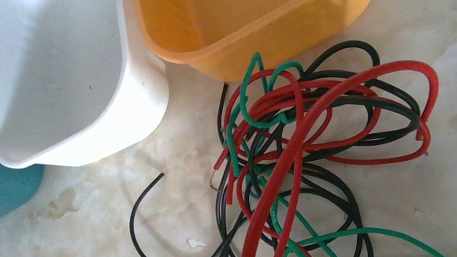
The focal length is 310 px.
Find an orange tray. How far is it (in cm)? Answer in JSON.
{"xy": [206, 21], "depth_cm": 26.2}
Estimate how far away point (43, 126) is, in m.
0.31
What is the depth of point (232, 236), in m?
0.22
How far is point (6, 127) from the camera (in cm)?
27.4
